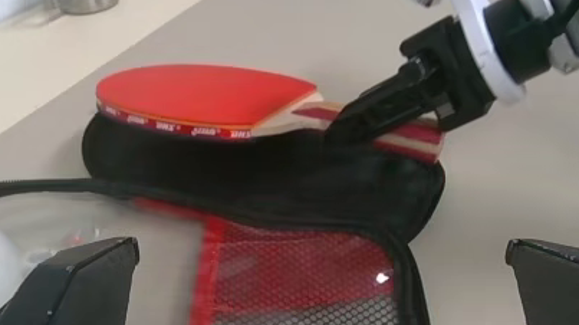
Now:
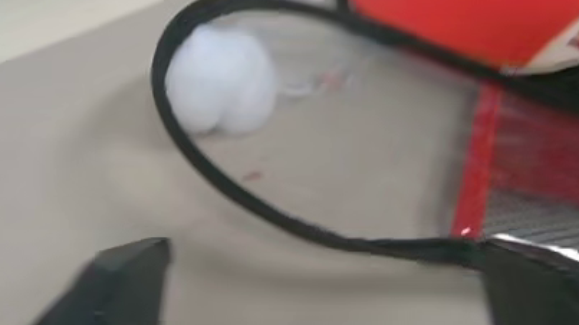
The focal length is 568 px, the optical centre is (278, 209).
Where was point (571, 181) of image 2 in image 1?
[284, 293]
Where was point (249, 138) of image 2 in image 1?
hidden
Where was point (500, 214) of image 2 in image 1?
out of view
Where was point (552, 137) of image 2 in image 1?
[267, 255]
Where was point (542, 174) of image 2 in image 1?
[260, 293]
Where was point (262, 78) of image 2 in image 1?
[1, 268]
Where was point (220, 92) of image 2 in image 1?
out of view
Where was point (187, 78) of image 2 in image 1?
out of view
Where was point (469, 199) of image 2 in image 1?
out of view
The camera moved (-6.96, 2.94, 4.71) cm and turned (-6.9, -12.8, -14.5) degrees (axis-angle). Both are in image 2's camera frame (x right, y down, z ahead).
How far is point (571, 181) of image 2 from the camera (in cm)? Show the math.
In image 1: (284, 293)
Lens distortion: small
Without the rotation = (284, 293) rotated by (6.9, 12.8, 14.5) degrees = (398, 241)
Disparity in x = 398 − 571 = -173 px
Pixels from centre = 398 − 278 = 120 px
Depth = (focal length × move right − pixels from centre × move ahead) ÷ disparity = (568 × (-6.96) − 120 × 4.71) ÷ (-173) = (-3953.28 − 565.2) ÷ (-173) = -4518.48 ÷ (-173) = 26.1 cm
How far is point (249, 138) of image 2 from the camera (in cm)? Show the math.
In image 1: hidden, so can't triangulate
Estimated depth ≈ 28.7 cm
